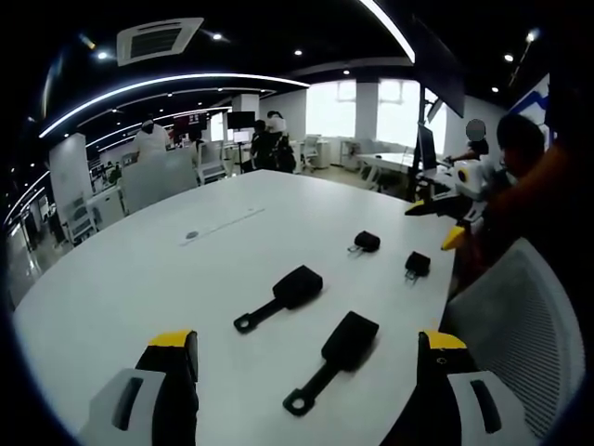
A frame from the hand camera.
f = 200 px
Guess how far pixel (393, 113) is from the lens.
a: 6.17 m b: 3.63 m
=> b
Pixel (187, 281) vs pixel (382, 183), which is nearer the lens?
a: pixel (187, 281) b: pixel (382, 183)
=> a
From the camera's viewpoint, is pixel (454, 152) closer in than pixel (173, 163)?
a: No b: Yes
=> a
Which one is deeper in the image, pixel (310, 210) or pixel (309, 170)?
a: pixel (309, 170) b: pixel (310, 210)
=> a
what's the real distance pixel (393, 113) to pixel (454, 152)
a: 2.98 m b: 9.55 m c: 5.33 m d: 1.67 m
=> d
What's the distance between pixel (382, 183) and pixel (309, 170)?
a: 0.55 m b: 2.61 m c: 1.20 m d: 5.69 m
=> b
